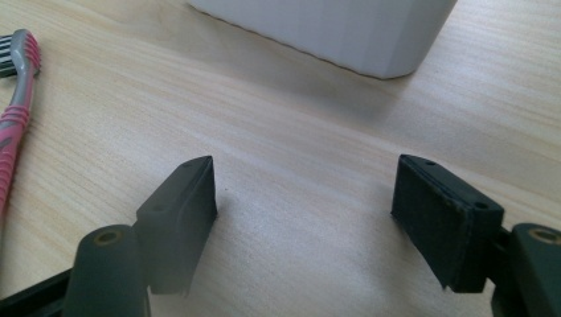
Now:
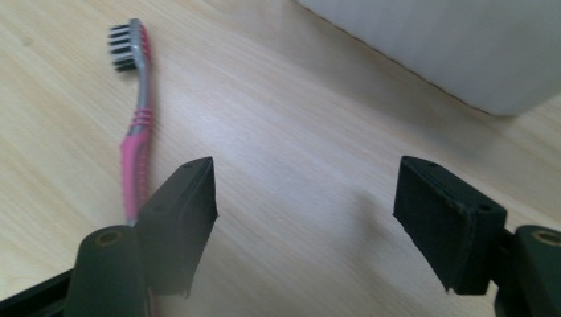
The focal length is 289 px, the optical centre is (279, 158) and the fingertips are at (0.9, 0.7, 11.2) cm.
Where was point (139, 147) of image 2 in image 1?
[2, 142]
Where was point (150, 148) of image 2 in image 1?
[21, 146]
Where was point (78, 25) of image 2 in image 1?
out of view
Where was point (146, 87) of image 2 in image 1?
[23, 87]
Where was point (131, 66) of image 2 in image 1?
[13, 72]
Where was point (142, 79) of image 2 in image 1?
[20, 79]
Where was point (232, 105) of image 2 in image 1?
[123, 99]
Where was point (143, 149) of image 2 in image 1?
[9, 146]
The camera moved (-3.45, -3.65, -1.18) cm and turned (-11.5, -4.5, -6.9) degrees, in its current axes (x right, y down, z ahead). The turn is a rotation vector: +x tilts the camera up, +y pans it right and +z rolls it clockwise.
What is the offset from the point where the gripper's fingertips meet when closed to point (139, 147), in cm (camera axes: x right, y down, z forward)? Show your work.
Same point in image 1: (2, 142)
Lens distortion: small
Corrected for the turn = (2, 142) rotated by (11.5, 4.5, 6.9) degrees = (39, 54)
Parallax in x = 39 - 139 = -100 px
Pixels from centre = 39 - 279 = -240 px
Depth = (focal length × move right - pixels from centre × move ahead) / parallax = (289 × (-3.45) - (-240) × (-1.18)) / (-100) = (-997.05 - 283.2) / (-100) = -1280.25 / (-100) = 12.8 cm
Right of the camera = (x - centre x) × depth / focal length = (139 - 279) × 12.8 / 289 = -6.2 cm
Down from the camera = (y - centre y) × depth / focal length = (147 - 158) × 12.8 / 289 = -0.5 cm
From the fingertips = (right, down, depth) - fingertips = (-6.2, -0.5, 12.8) - (0.9, 0.7, 11.2) = (-7.1, -1.2, 1.6) cm
Between the fingers? no
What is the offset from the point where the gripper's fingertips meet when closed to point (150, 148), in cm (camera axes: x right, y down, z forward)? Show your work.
Same point in image 1: (21, 146)
Lens distortion: small
Corrected for the turn = (21, 146) rotated by (11.5, 4.5, 6.9) degrees = (57, 60)
Parallax in x = 57 - 150 = -93 px
Pixels from centre = 57 - 279 = -222 px
Depth = (focal length × move right - pixels from centre × move ahead) / parallax = (289 × (-3.45) - (-222) × (-1.18)) / (-93) = (-997.05 - 261.96) / (-93) = -1259.01 / (-93) = 13.5 cm
Right of the camera = (x - centre x) × depth / focal length = (150 - 279) × 13.5 / 289 = -6.0 cm
Down from the camera = (y - centre y) × depth / focal length = (148 - 158) × 13.5 / 289 = -0.5 cm
From the fingertips = (right, down, depth) - fingertips = (-6.0, -0.5, 13.5) - (0.9, 0.7, 11.2) = (-6.9, -1.2, 2.3) cm
Between the fingers? no
